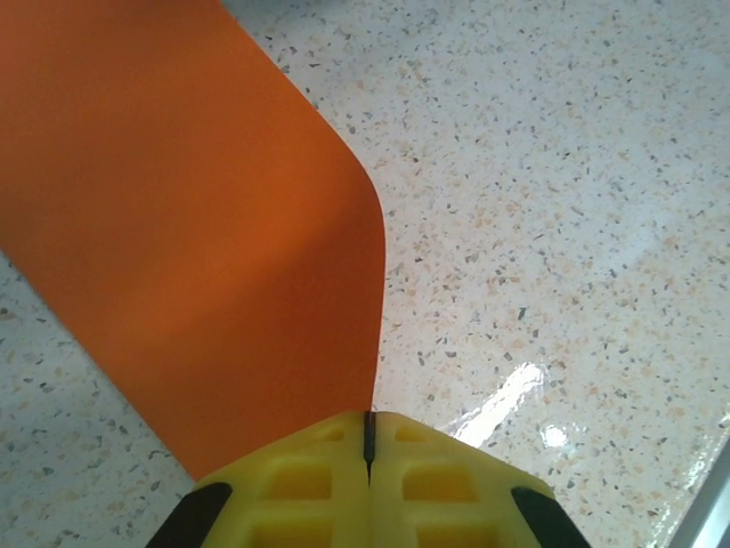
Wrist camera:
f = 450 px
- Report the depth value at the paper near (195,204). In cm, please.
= 14.7
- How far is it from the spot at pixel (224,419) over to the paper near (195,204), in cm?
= 7.0
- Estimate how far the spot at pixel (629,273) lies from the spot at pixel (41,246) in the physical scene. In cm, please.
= 21.7
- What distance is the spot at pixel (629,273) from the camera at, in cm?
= 18.7
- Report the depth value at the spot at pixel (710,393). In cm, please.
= 18.3
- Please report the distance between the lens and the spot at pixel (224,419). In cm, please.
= 13.5
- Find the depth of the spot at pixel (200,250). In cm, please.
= 14.4
